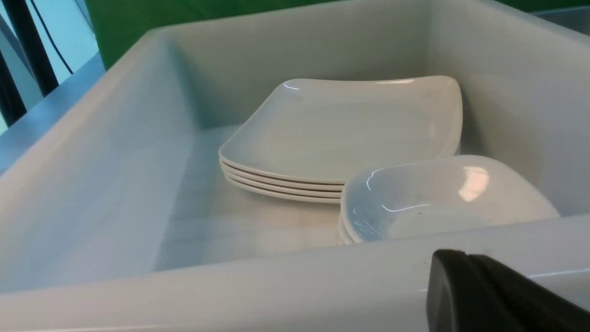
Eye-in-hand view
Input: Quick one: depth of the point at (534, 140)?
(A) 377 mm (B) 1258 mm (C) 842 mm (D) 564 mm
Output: (A) 377 mm
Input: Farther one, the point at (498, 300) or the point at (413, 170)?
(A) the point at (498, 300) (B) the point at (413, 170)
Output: (B) the point at (413, 170)
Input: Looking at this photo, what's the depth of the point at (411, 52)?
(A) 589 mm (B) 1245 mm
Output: (A) 589 mm
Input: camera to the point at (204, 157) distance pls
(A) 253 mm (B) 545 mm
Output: (B) 545 mm
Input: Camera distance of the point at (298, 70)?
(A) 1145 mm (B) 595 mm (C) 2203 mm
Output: (B) 595 mm
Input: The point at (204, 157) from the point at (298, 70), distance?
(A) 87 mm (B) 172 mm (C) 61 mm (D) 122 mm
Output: (B) 172 mm
